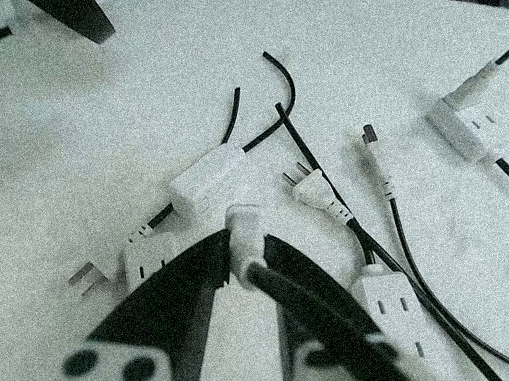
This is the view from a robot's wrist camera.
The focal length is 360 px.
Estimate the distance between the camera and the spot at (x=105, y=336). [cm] 7.9
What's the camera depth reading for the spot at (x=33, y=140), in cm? 27.4
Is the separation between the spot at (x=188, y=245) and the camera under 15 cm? No
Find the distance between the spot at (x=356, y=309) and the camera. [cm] 9.0
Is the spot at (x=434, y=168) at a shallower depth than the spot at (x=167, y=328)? No
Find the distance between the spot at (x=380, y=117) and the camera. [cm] 27.0
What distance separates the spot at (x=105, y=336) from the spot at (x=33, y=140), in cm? 24.4
